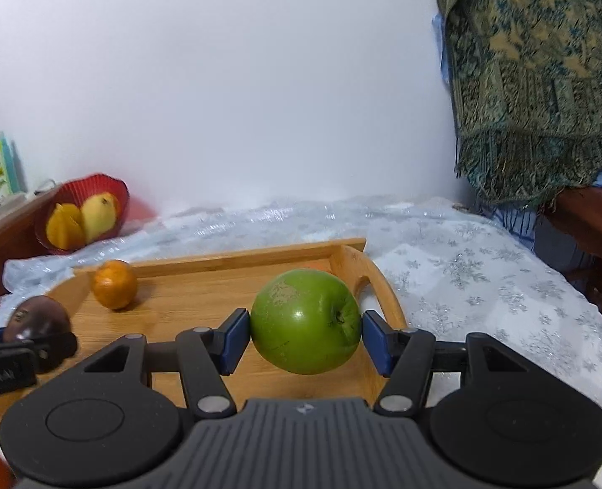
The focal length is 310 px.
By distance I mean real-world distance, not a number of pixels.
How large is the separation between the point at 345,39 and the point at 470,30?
27.5 centimetres

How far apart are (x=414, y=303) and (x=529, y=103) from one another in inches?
20.82

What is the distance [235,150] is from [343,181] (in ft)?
0.793

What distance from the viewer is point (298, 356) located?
0.120 meters

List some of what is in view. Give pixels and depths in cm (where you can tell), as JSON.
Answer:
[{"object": "green apple", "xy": [306, 320], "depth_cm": 11.9}, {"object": "snowflake tablecloth", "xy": [499, 282], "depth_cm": 29.3}, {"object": "tomato", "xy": [38, 318]}, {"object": "patterned cloth", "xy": [536, 86], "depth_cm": 45.2}]

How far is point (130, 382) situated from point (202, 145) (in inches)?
25.09

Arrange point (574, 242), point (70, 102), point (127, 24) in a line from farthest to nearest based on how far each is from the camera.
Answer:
point (70, 102), point (127, 24), point (574, 242)

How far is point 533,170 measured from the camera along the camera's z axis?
1.624 feet

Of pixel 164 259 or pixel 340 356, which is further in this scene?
pixel 164 259

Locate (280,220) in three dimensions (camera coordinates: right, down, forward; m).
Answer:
(-0.034, -0.040, 0.511)

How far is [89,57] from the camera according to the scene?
0.508 meters

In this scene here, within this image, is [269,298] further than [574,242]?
No

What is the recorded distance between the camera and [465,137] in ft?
1.780

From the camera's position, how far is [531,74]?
442mm

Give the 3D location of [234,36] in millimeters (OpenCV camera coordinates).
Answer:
(-137, -423, 524)

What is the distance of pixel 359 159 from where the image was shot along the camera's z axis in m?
0.644

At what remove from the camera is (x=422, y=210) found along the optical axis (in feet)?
1.650

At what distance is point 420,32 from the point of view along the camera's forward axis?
20.35 inches
